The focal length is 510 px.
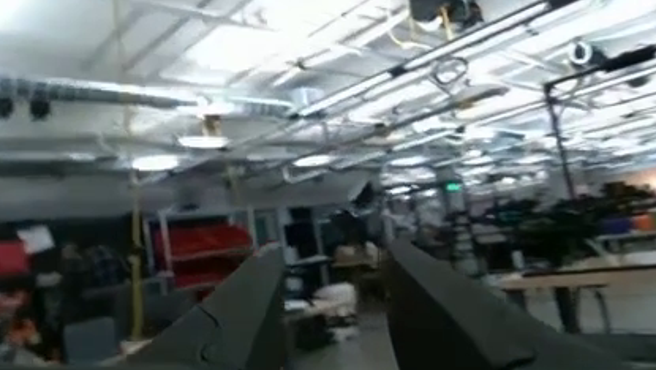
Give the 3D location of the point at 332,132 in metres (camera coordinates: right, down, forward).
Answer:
(0.041, -0.589, 5.671)

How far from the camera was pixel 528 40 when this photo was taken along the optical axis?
179.14 inches

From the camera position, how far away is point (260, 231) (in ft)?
17.542

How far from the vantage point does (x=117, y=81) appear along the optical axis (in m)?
4.002

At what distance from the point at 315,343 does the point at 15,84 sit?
11.053ft

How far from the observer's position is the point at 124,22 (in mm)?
3471

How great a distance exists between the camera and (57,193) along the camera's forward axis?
15.270ft

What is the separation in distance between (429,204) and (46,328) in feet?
13.275

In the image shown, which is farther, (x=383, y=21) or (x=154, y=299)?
(x=383, y=21)

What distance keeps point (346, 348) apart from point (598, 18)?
3.529 metres

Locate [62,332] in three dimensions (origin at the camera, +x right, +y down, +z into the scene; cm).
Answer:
(-117.8, 65.7, 216.3)

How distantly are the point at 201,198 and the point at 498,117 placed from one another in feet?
10.614

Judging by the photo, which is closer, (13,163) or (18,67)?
(18,67)

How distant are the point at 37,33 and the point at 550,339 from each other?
3.972 metres

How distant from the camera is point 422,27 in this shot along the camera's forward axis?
4.162 meters

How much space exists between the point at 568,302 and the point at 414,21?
7.524 feet

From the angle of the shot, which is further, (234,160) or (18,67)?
(234,160)

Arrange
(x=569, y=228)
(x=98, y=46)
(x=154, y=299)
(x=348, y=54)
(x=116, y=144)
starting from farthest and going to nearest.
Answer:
(x=116, y=144) > (x=348, y=54) > (x=98, y=46) > (x=569, y=228) > (x=154, y=299)

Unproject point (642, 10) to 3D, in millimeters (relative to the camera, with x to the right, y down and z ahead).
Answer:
(2550, -1427, 4339)

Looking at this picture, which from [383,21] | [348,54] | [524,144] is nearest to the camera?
[383,21]

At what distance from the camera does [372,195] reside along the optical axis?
221.57 inches

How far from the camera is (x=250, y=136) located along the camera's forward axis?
5342mm

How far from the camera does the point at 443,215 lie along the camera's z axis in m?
5.571
